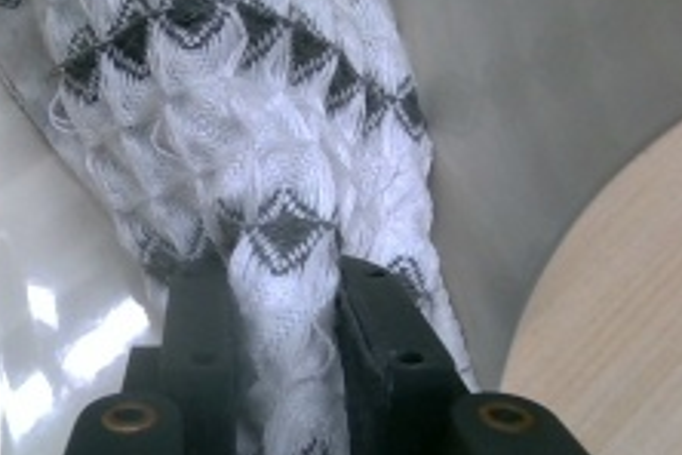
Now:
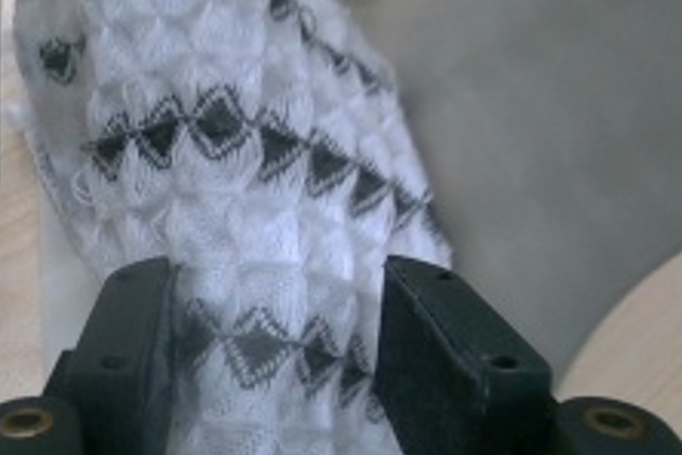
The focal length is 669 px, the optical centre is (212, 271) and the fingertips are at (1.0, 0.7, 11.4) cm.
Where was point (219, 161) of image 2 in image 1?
[200, 49]
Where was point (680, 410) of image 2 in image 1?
out of view
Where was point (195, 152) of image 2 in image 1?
[171, 47]
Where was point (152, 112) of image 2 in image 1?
[117, 18]
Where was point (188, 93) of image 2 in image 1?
out of view
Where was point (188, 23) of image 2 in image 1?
out of view
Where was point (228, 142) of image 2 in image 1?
[206, 27]
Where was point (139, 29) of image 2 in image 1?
out of view
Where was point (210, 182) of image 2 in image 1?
[196, 75]
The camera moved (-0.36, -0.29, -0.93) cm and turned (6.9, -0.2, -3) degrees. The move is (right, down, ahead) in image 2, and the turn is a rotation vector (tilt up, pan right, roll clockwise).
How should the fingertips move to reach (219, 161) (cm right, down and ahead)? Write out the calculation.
Same point in image 1: (200, 49)
Lens distortion: small
Corrected for the turn = (200, 49) rotated by (-6.9, 0.2, 3) degrees = (212, 135)
Shift in y = 135 − 161 = -26 px
Pixels from centre = 135 − 271 = -136 px
Depth = (focal length × move down − pixels from centre × move ahead) ÷ shift = (669 × (-0.29) − (-136) × (-0.93)) ÷ (-26) = (-194.01 − 126.48) ÷ (-26) = -320.49 ÷ (-26) = 12.3 cm
Right of the camera = (x − centre x) × depth ÷ focal length = (219 − 212) × 12.3 ÷ 669 = 0.1 cm
Down from the camera = (y − centre y) × depth ÷ focal length = (161 − 271) × 12.3 ÷ 669 = -2.0 cm
From the fingertips = (right, down, depth) − fingertips = (0.1, -2.0, 12.3) − (1.0, 0.7, 11.4) = (-0.9, -2.7, 0.9) cm
Between the fingers? no
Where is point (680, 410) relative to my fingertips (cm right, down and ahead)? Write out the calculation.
Same point in image 1: out of view, so can't triangulate
Depth ≈ 14.1 cm
Right of the camera ≈ 10.0 cm
Down from the camera ≈ 3.0 cm
From the fingertips = (right, down, depth) − fingertips = (10.0, 3.0, 14.1) − (1.0, 0.7, 11.4) = (9.0, 2.3, 2.7) cm
Between the fingers? no
